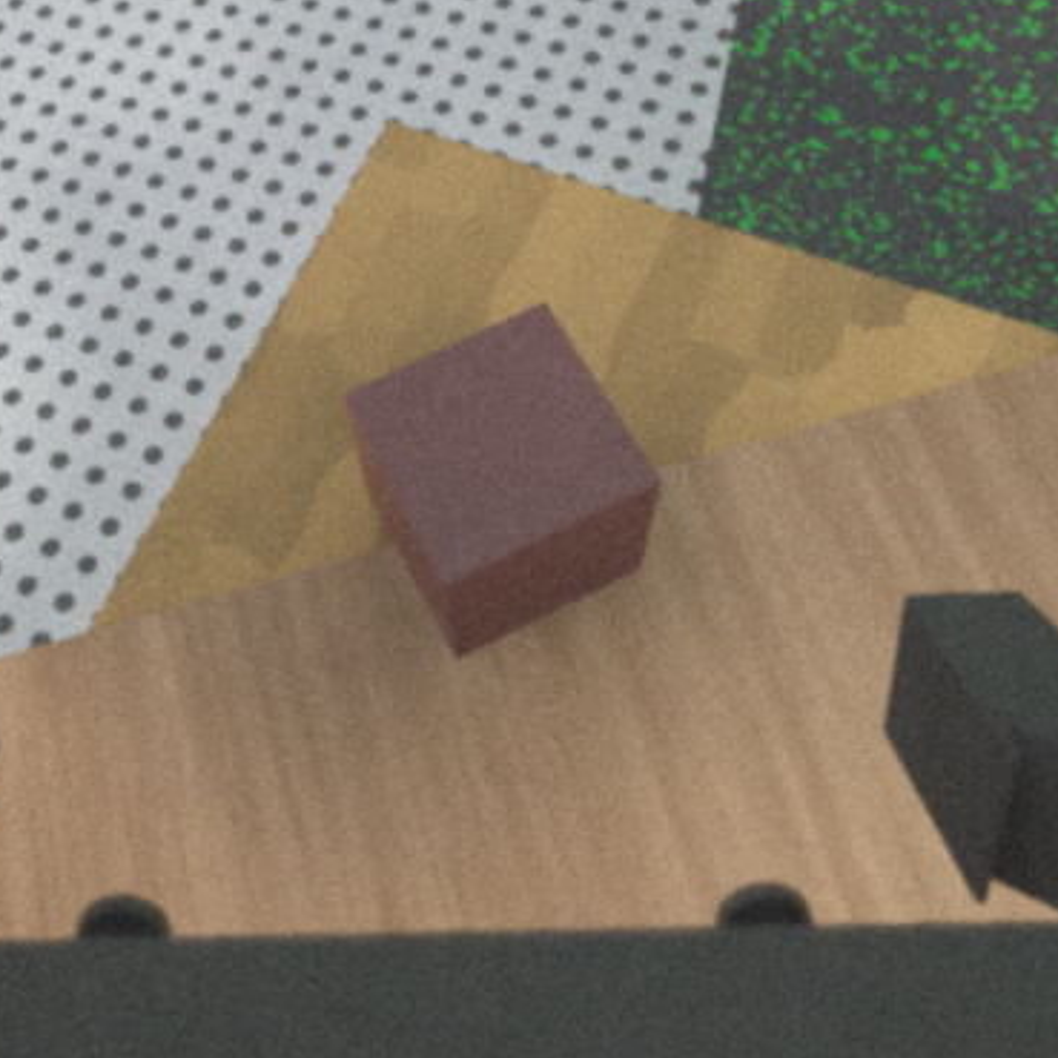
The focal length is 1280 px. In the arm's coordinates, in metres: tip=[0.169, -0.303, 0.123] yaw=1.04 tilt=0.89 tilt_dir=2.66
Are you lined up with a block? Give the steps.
Block: pixel (503, 477)
Where the gripper would land if lowered vertically: (463, 805)
Offset right in the image ≈ 0.007 m
Offset up in the image ≈ 0.035 m
Image right, in the arm's axes = (cos(yaw), sin(yaw)) = (cos(1.04), sin(1.04)) = (0.506, 0.862)
Image up, in the arm's axes = (-sin(yaw), cos(yaw)) = (-0.862, 0.506)
Move = offset right × image right + offset up × image up = 0.007 × (0.506, 0.862) + 0.035 × (-0.862, 0.506) = (-0.027, 0.024) m
Target = tip + move = (0.169, -0.303) + (-0.027, 0.024) = (0.142, -0.279) m
Length of the move = √((-0.027)² + 0.024²) = 0.036 m
Lined up (within 0.02 m)? 0.036 ≥ 0.02, so no
